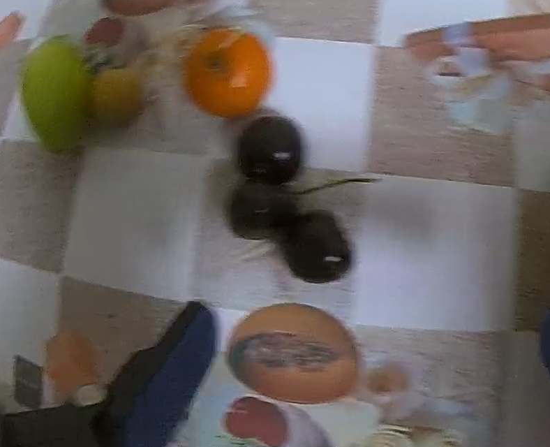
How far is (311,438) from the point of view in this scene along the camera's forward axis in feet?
0.51

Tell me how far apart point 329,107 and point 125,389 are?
0.14m

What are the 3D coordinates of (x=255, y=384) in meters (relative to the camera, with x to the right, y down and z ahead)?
(-0.010, 0.064, 0.163)

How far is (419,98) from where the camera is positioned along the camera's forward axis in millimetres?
172

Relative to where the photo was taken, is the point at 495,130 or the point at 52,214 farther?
the point at 52,214

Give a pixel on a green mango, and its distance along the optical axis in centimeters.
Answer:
(53, 96), 16.5 centimeters

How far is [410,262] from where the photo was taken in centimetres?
16.2

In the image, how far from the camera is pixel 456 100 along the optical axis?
169mm

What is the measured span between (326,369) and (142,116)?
137mm

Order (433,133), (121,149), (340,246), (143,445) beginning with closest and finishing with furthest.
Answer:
(143,445)
(340,246)
(433,133)
(121,149)

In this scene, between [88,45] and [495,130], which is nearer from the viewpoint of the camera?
[495,130]

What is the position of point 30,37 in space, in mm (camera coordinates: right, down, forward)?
(-156, -104, 213)

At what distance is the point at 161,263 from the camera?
17.8cm

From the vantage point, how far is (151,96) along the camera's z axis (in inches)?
7.55

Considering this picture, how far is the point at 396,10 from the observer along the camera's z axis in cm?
18.0

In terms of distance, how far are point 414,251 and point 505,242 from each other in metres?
0.04

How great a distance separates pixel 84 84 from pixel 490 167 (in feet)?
0.60

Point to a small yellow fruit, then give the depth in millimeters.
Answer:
(115, 93), 174 millimeters

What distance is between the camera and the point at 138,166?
187mm
